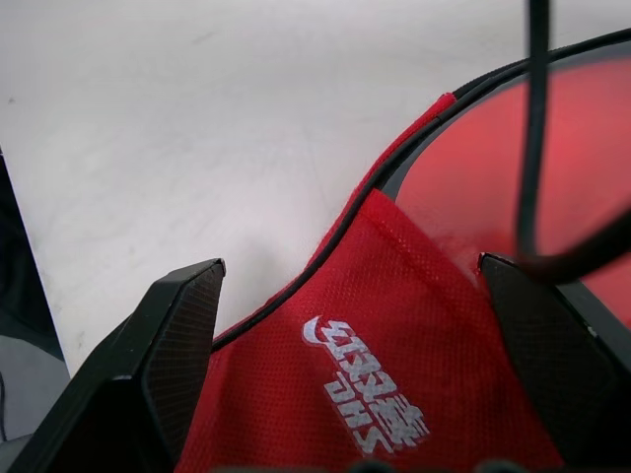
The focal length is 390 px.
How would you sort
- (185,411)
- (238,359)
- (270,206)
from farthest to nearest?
(270,206) > (238,359) > (185,411)

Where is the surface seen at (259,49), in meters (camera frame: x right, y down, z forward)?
(-0.025, -0.092, 0.191)

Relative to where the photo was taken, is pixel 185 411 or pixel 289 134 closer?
pixel 185 411

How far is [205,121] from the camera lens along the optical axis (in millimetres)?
172

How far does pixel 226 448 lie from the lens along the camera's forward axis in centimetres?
8.8

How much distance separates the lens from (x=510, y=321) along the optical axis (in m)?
0.086

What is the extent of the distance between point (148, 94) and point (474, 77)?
0.488 feet

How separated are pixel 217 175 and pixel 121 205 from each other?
40 mm

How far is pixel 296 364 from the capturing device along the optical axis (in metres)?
0.095

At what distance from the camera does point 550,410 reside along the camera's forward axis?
7.2 centimetres

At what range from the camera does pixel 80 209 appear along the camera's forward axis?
0.158m

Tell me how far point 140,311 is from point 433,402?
6.8 cm

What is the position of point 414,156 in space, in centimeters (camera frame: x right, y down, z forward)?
(3.4, -2.6, 12.8)

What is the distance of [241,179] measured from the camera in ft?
0.496

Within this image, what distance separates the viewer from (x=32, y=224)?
15.6cm

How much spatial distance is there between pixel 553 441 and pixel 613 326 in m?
0.025

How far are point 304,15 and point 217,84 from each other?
5.9 cm

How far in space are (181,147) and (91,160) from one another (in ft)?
0.143

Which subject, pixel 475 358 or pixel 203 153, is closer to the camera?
pixel 475 358

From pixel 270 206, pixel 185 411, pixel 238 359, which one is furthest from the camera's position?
pixel 270 206

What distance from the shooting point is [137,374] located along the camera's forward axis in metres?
0.058

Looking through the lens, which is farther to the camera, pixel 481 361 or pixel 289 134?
pixel 289 134

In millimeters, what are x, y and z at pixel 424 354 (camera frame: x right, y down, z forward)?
(28, 29, 97)
